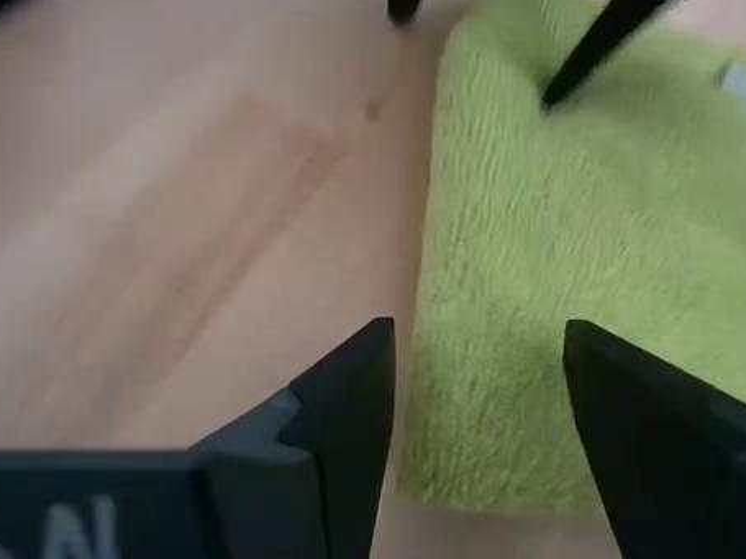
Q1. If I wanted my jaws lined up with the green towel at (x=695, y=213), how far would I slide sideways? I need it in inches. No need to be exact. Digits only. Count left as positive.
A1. -3

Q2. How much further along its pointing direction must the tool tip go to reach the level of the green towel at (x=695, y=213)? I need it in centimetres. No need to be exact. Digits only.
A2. 6

